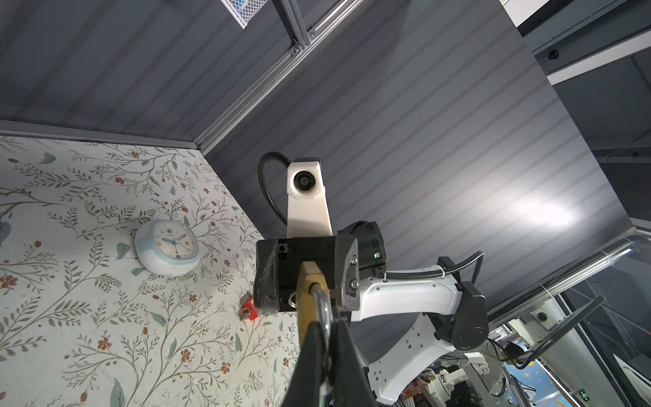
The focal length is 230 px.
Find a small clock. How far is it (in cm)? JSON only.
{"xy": [165, 240], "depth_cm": 40.3}
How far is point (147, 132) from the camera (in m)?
0.580
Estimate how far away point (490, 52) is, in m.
0.644
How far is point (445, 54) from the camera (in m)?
0.659
